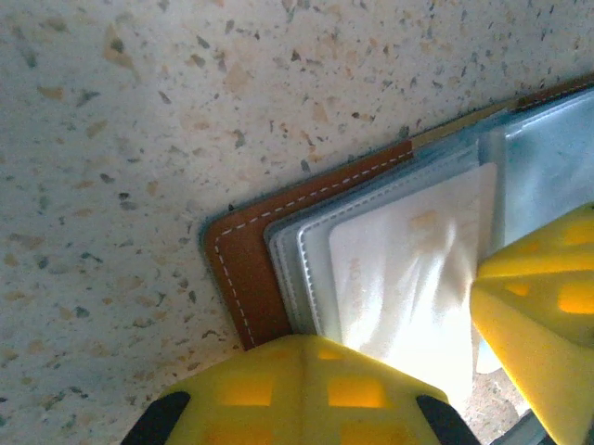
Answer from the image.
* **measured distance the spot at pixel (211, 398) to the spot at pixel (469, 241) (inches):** 3
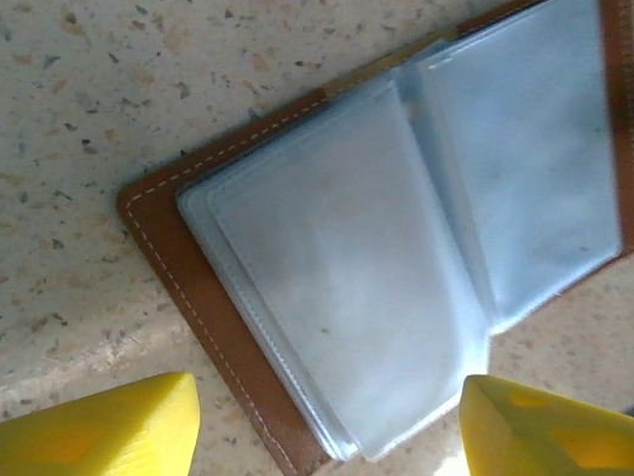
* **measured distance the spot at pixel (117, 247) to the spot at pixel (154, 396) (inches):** 2
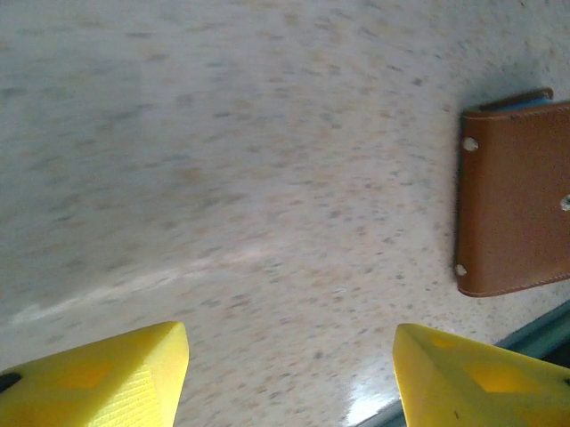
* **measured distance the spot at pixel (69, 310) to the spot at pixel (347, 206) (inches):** 4
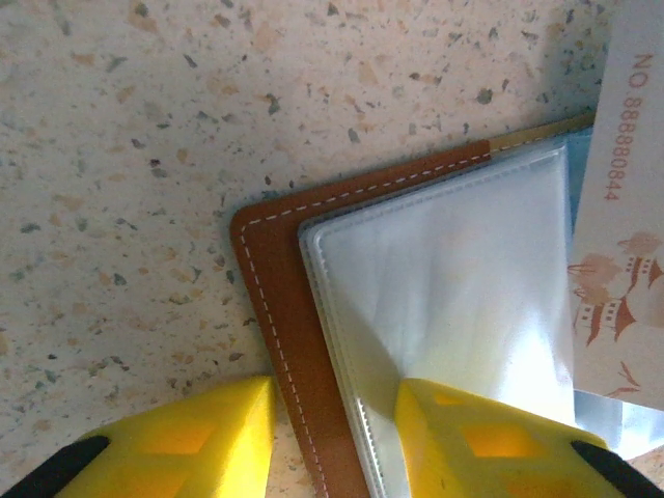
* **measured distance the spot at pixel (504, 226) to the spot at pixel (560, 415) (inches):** 2
